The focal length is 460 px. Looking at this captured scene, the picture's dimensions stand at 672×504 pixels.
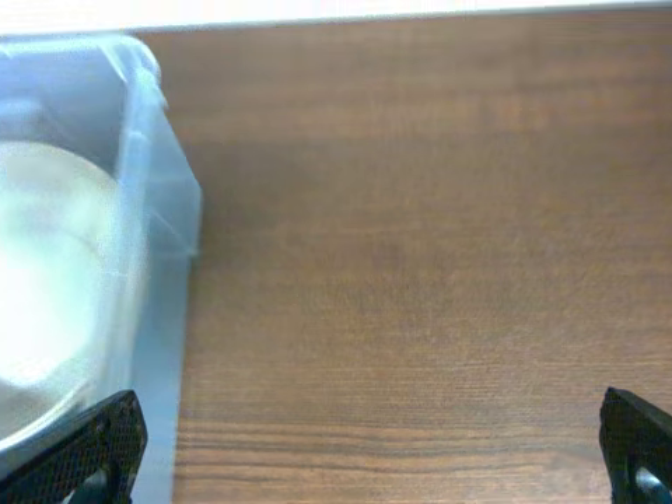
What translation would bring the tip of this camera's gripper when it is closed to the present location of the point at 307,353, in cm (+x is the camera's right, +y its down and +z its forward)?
(-2.6, 4.1, 24.5)

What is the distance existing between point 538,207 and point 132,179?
11.90 inches

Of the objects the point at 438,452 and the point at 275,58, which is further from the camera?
the point at 275,58

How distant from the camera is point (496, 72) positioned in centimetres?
42.7

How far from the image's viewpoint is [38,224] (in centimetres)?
35.6

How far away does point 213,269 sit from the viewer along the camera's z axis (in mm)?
372

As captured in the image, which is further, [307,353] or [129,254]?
[307,353]

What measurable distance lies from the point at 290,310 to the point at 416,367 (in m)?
0.105

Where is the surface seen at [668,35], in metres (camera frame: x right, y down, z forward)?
(0.330, -0.215, 0.428)

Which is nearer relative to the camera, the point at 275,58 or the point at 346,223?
the point at 346,223

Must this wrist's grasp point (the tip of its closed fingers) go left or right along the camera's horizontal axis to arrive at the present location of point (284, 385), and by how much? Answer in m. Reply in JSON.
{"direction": "left", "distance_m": 0.042}

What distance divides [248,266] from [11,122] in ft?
0.634

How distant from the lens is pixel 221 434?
32.4cm

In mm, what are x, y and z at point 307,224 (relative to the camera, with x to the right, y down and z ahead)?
(-23, -23, 381)

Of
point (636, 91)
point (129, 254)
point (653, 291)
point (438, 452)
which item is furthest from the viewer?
point (636, 91)

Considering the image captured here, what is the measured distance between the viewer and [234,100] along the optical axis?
1.438 feet

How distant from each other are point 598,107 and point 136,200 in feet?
1.295

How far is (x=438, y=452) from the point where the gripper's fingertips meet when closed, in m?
0.243

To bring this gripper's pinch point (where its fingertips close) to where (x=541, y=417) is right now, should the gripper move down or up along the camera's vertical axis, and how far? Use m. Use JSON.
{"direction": "down", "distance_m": 0.081}

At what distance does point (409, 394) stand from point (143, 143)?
0.776 ft

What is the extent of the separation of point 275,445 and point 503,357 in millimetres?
174

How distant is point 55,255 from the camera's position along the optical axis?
353mm

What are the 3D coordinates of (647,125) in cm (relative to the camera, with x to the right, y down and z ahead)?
(28.1, -11.4, 39.0)

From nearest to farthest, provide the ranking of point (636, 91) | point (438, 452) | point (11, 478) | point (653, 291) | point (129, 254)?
point (11, 478) → point (129, 254) → point (438, 452) → point (653, 291) → point (636, 91)

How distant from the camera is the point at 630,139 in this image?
1.267ft

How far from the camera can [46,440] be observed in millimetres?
76

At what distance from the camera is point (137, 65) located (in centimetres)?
27.6
